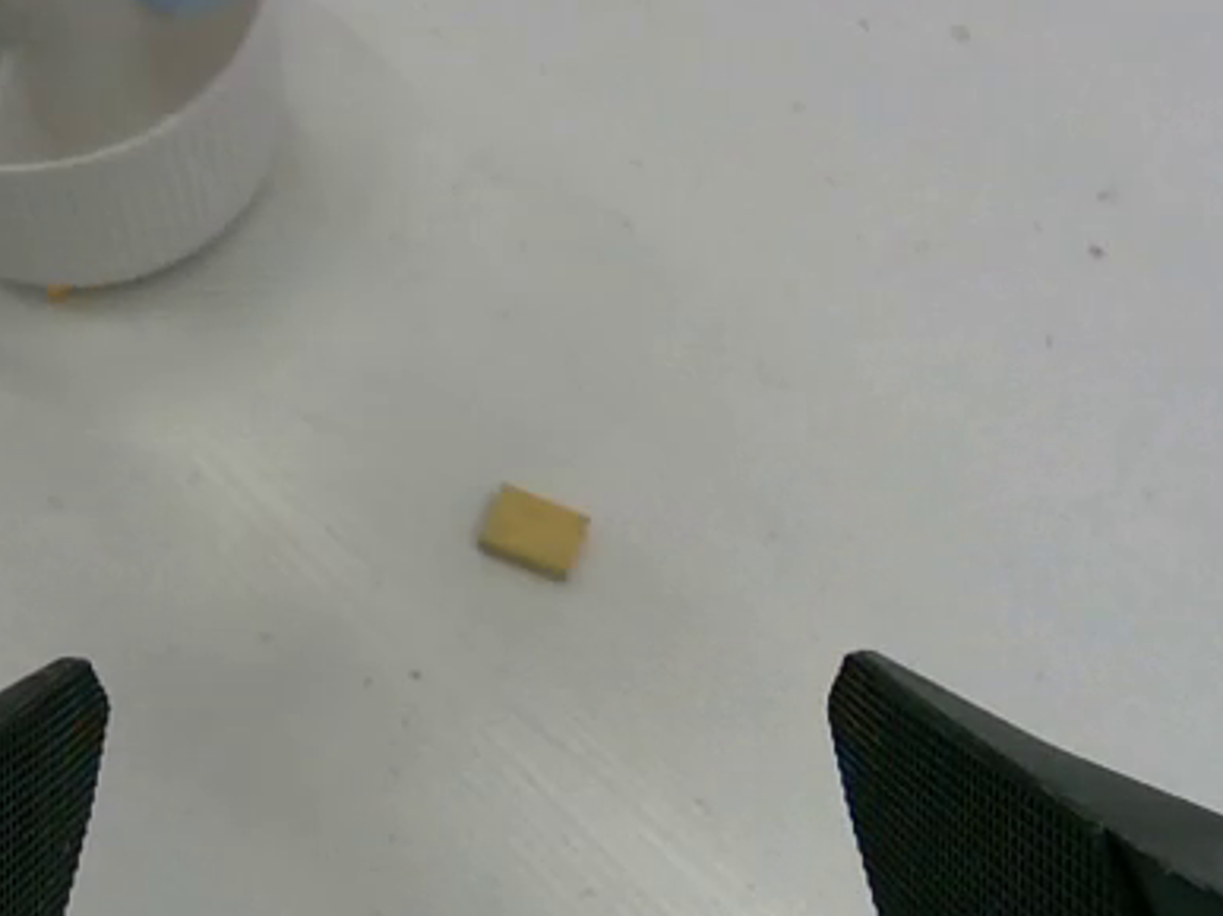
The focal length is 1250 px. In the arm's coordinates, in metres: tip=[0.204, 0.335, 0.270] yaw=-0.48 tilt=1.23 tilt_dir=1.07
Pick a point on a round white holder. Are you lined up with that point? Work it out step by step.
Round white holder: pixel (67, 131)
Spot straight below the gripper: (426, 850)
Gap right in the image ≈ -0.116 m
Gap up in the image ≈ 0.205 m
Image right, in the arm's axes = (cos(yaw), sin(yaw)) = (cos(-0.48), sin(-0.48)) = (0.887, -0.462)
Image up, in the arm's axes = (-sin(yaw), cos(yaw)) = (0.462, 0.887)
Move = gap right × image right + gap up × image up = -0.116 × (0.887, -0.462) + 0.205 × (0.462, 0.887) = (-0.008, 0.235) m
Goal = tip + move = (0.204, 0.335) + (-0.008, 0.235) = (0.196, 0.570) m
Distance to move = √((-0.008)² + 0.235²) = 0.235 m
Lined up (within 0.02 m)? 0.235 ≥ 0.02, so no
